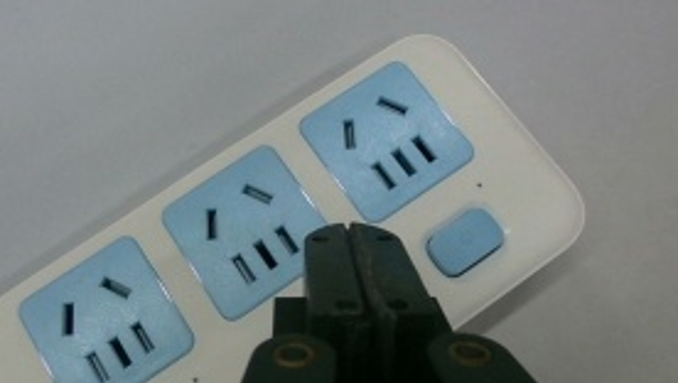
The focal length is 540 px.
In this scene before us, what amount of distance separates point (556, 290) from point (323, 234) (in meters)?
0.088

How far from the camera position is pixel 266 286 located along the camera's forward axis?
5.05 inches

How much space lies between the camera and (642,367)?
0.154m

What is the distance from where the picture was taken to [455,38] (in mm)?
186

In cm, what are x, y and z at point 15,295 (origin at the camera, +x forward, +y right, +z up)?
(12.7, -8.1, -2.6)

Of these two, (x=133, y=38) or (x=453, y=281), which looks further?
(x=133, y=38)

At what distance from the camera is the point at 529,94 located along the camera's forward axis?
18.0 cm

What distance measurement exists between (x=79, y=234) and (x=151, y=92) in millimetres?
52

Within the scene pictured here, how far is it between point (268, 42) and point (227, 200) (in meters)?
0.072

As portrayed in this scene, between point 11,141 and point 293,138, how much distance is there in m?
0.101

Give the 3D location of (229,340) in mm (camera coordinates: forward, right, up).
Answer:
(124, -26, -36)

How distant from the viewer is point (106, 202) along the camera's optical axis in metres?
0.165

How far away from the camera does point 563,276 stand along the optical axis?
0.529ft

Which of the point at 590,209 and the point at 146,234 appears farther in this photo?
the point at 590,209

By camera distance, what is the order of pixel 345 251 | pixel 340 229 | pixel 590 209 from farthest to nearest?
1. pixel 590 209
2. pixel 340 229
3. pixel 345 251

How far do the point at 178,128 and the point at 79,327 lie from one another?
0.241 feet

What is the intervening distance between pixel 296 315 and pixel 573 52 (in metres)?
0.146

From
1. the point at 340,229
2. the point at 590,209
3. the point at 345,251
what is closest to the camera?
the point at 345,251

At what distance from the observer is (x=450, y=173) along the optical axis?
138 millimetres

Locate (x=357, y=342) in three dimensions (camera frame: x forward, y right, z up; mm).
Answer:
(77, 3, -22)

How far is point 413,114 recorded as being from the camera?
143mm

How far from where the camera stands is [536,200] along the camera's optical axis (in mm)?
136

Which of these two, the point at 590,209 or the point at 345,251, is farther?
the point at 590,209
